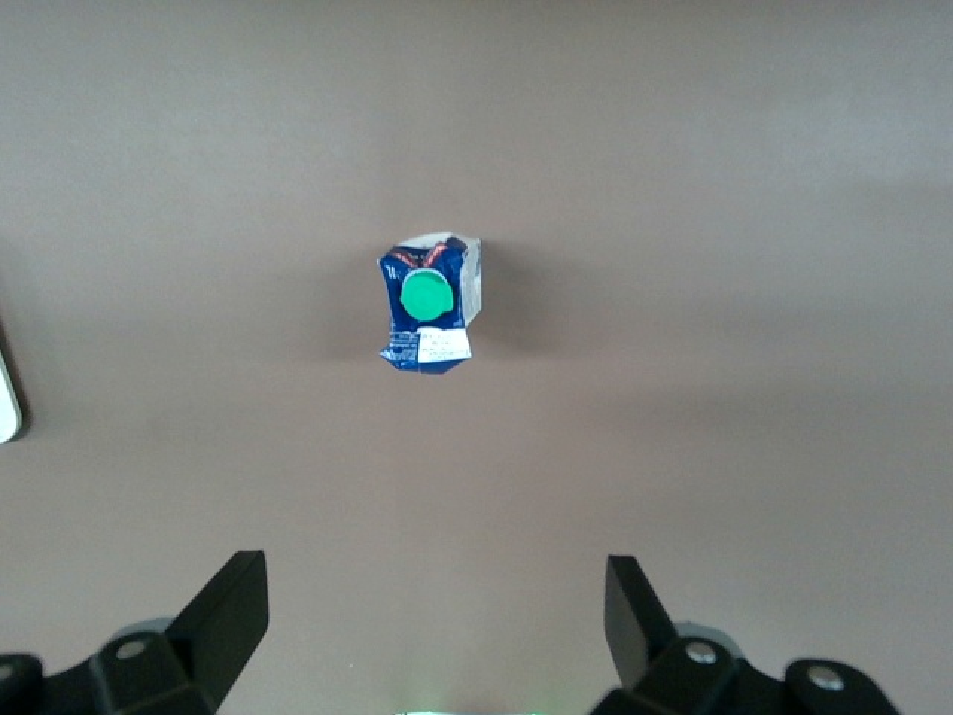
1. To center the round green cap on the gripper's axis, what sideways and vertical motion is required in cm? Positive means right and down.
-2.4, -7.9
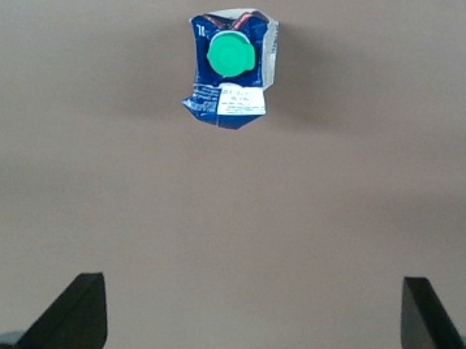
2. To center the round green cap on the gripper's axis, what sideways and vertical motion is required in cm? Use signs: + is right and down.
-3.3, -7.7
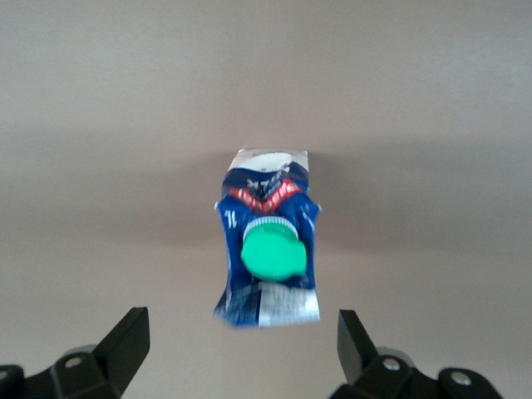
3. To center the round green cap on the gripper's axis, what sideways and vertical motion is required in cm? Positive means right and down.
+1.5, -2.9
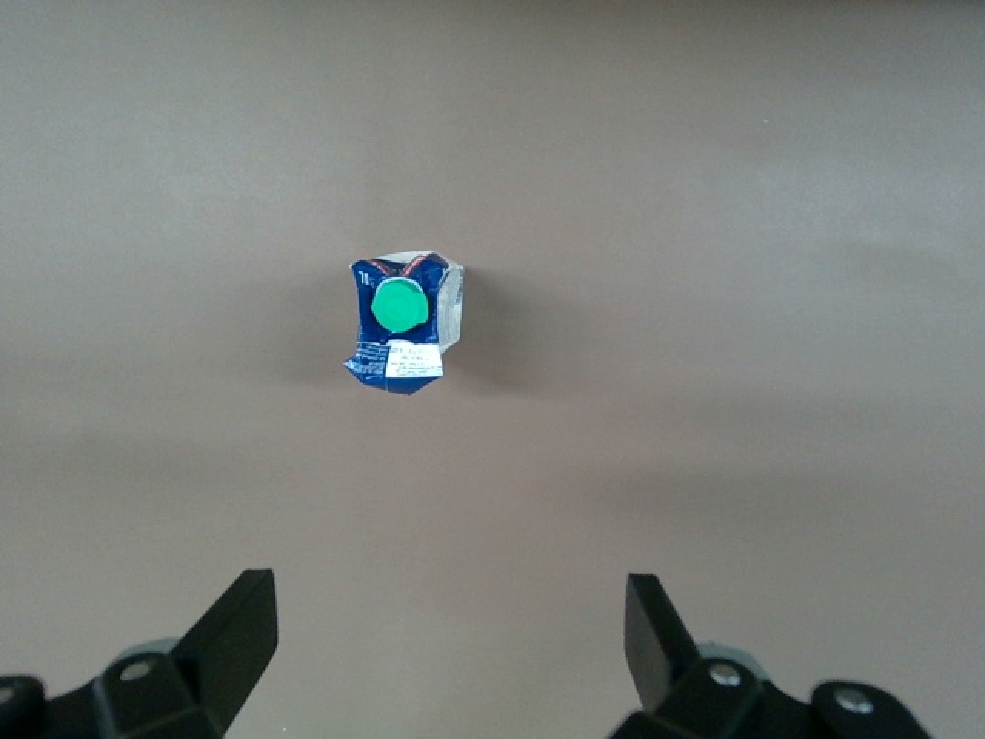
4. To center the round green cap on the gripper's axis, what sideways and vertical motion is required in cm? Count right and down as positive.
-4.8, -7.5
